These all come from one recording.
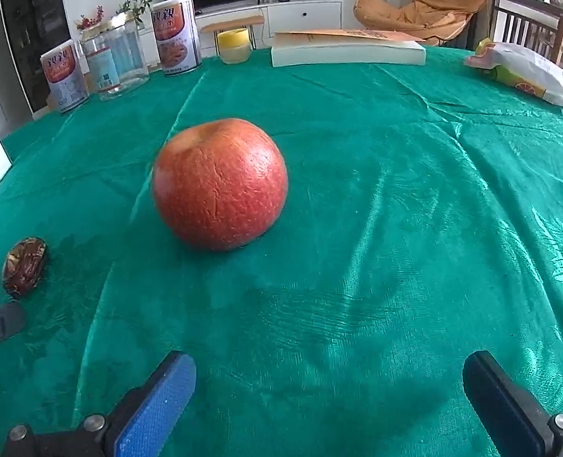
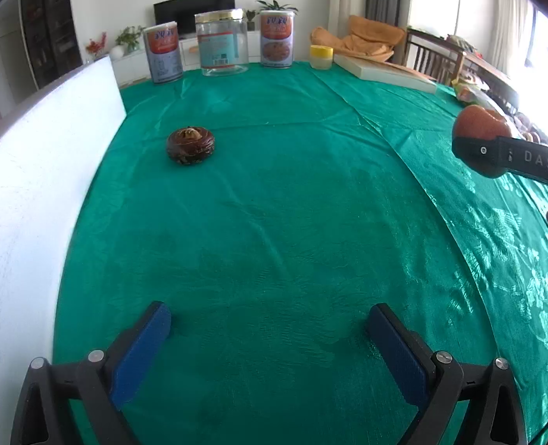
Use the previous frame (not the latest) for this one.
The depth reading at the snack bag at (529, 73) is 11.2 inches.
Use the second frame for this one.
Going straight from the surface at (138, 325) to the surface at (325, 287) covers 3.6 inches.
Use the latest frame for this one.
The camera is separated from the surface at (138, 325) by 3.2 inches.
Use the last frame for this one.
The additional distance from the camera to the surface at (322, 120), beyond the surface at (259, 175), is 2.5 inches.
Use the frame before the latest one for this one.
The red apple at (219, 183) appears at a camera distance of 5.2 inches.
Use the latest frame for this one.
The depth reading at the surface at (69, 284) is 4.5 inches.
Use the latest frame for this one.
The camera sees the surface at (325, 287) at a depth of 4.8 inches.
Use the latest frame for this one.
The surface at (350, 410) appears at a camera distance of 3.1 inches.
